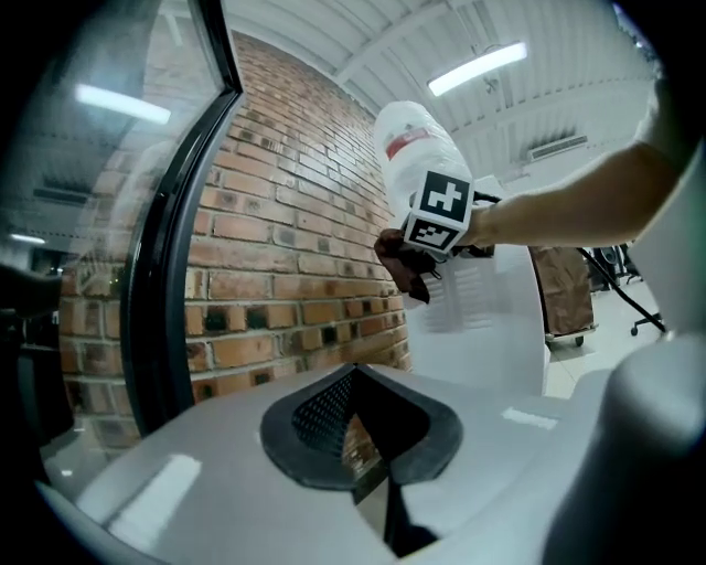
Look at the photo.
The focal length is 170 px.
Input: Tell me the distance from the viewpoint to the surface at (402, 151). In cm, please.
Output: About 40.4 cm.
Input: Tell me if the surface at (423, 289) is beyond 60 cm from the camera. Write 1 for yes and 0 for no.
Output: 0
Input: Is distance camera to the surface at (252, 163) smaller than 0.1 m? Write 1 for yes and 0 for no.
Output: 0
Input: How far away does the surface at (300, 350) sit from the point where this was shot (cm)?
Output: Looks like 33.3 cm.
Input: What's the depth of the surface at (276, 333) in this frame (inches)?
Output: Depth: 12.0 in.
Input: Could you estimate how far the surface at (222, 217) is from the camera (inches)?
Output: About 10.6 in.
